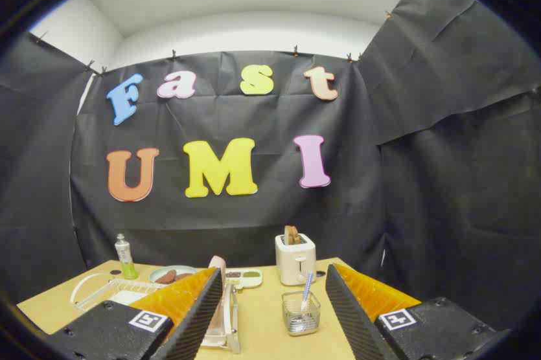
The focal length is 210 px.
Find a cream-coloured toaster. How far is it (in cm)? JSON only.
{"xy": [295, 259], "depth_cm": 64.3}
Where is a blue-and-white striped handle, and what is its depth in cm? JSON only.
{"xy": [306, 291], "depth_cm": 43.1}
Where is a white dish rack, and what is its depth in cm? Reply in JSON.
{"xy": [225, 327], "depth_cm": 29.7}
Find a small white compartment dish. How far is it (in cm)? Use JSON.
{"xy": [243, 277], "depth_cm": 71.2}
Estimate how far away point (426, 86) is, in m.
0.58
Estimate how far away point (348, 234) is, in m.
1.06
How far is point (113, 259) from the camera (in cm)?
80.8
